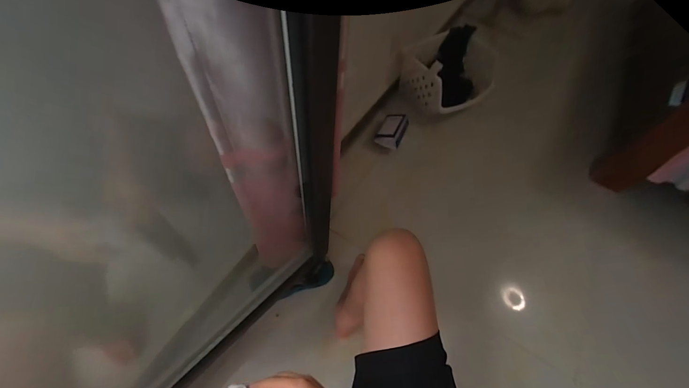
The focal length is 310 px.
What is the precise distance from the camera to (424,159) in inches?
42.71

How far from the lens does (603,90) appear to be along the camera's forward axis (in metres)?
1.038

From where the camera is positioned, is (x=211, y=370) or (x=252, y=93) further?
(x=211, y=370)

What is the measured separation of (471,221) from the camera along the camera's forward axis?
4.135 ft

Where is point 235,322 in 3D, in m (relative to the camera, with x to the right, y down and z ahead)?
(-0.240, 0.281, 0.671)

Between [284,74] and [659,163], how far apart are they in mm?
1054

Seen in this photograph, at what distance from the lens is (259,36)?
0.319m

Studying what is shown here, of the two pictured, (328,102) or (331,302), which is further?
(331,302)

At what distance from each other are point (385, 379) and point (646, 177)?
3.189 ft

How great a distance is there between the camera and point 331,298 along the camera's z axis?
86.9cm

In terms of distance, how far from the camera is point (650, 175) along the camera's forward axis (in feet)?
2.860

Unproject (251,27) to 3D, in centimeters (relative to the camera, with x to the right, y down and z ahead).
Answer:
(-9.4, -16.7, 30.7)

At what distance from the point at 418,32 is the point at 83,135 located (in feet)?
3.371

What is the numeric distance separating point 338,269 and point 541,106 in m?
0.897

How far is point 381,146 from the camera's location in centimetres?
108.6

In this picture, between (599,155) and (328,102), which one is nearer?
(328,102)

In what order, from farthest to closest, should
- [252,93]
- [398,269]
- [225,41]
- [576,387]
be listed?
[576,387], [398,269], [252,93], [225,41]

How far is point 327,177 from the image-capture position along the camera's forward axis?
524 mm

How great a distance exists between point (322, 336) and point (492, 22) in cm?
155.3

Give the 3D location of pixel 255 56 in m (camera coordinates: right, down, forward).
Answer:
(-0.097, -0.149, 0.331)

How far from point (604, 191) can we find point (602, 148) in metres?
0.246

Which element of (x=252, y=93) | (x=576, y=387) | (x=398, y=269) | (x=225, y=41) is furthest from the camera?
(x=576, y=387)

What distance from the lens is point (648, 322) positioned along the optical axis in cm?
94.9
